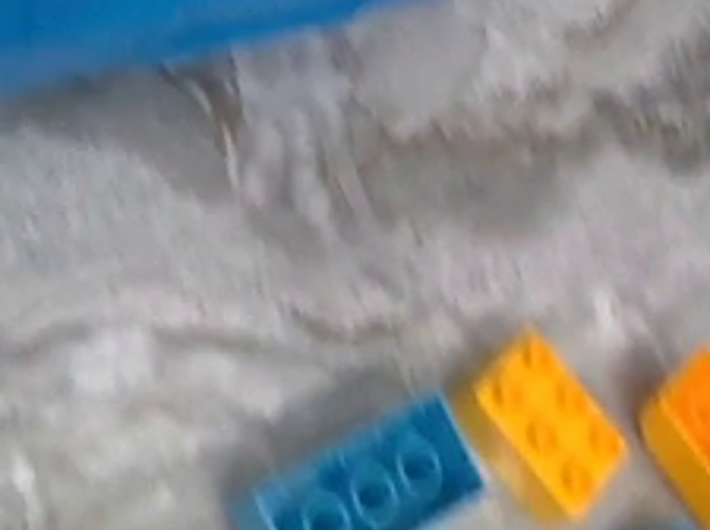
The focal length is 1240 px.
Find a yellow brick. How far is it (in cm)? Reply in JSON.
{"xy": [538, 427], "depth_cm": 35.7}
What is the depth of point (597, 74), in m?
0.454
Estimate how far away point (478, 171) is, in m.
0.409
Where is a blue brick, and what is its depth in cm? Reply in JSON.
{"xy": [339, 512], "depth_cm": 31.6}
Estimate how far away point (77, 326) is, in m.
0.322
